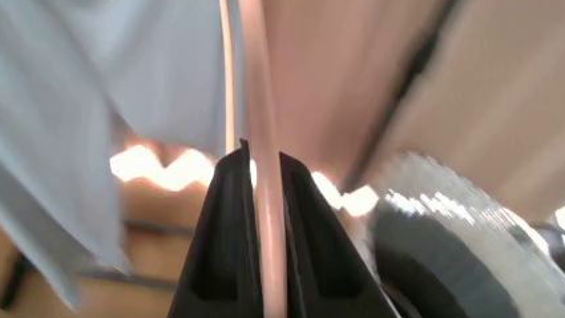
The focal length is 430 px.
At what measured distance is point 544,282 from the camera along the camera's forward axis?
2.747ft

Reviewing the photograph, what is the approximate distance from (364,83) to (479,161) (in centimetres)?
40.6

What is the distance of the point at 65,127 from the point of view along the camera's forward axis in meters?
0.52

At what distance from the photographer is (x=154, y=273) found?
1072 mm

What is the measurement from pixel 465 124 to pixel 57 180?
0.87 m

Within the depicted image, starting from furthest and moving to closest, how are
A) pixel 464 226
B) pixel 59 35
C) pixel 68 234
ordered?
pixel 464 226 → pixel 68 234 → pixel 59 35

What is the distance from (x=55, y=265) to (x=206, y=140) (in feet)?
1.16

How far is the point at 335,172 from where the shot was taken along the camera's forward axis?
123.8 centimetres

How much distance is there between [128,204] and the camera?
1158 millimetres

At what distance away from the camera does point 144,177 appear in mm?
1208

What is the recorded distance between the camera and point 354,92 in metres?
0.98

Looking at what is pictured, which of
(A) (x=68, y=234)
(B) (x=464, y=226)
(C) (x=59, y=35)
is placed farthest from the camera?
(B) (x=464, y=226)

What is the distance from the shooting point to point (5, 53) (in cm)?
40.4

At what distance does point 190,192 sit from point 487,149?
0.77 metres

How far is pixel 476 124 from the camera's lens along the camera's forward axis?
103.7 cm

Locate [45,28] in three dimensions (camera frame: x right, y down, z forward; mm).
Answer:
(-244, -136, 427)

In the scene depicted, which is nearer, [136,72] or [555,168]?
[136,72]

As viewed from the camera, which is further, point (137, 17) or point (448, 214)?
point (448, 214)

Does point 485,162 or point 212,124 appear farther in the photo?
point 485,162

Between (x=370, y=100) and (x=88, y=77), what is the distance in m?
0.64

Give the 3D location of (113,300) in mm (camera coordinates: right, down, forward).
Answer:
(-427, 359, 1035)

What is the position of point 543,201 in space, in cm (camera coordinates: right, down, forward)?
(69.7, 11.8, 124.7)

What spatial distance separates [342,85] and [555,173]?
2.018 feet
